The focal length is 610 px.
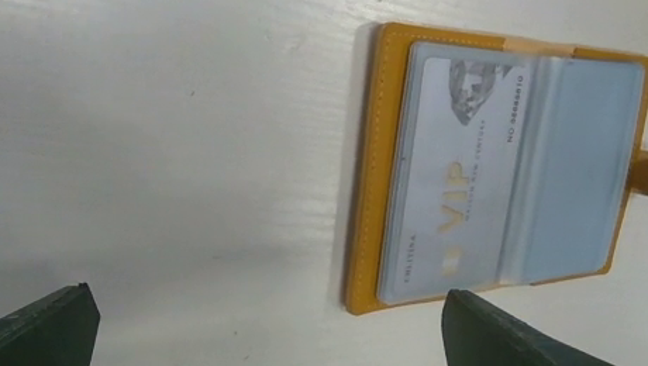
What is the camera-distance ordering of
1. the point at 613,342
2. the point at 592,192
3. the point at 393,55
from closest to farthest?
the point at 393,55 → the point at 592,192 → the point at 613,342

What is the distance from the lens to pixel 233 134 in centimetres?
18.8

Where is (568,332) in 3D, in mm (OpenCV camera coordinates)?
(124, 77, 312)

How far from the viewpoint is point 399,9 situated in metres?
0.21

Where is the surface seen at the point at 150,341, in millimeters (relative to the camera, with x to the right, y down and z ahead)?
(-55, 50, 188)

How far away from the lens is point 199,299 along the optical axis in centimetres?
19.4

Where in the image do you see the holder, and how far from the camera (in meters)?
[368,169], 0.212 meters

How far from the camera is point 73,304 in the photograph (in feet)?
0.42

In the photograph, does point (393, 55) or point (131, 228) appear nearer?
point (131, 228)

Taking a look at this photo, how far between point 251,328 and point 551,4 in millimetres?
171

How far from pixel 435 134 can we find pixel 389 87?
26mm

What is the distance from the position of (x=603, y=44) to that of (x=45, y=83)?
227 mm

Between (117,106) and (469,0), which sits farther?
(469,0)

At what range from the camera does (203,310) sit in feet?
0.64

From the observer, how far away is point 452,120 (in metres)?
0.23

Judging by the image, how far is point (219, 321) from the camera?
200 millimetres

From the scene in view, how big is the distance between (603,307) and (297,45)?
9.00 inches

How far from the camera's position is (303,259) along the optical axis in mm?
213
